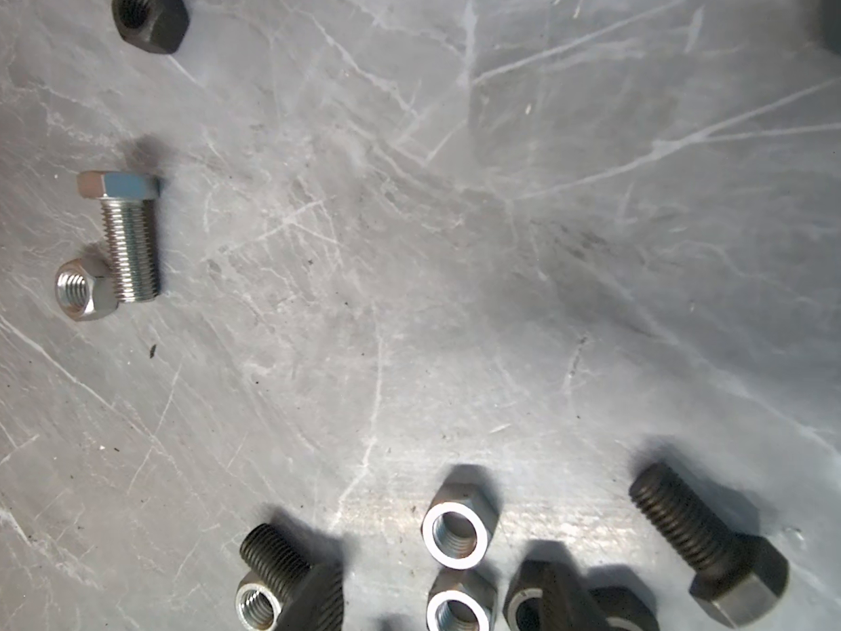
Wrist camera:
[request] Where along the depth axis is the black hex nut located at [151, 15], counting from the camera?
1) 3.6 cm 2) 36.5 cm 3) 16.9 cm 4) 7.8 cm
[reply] 3) 16.9 cm
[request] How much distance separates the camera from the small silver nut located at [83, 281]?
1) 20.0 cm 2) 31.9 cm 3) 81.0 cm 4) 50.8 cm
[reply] 1) 20.0 cm
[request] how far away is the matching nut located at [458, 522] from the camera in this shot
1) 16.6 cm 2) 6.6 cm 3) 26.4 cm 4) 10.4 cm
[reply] 1) 16.6 cm
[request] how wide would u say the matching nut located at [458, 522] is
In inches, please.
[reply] 0.9 in
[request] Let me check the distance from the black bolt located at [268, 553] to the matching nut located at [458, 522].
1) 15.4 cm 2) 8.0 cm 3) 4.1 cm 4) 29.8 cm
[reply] 2) 8.0 cm
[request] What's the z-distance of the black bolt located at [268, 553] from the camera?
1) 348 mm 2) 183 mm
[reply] 2) 183 mm
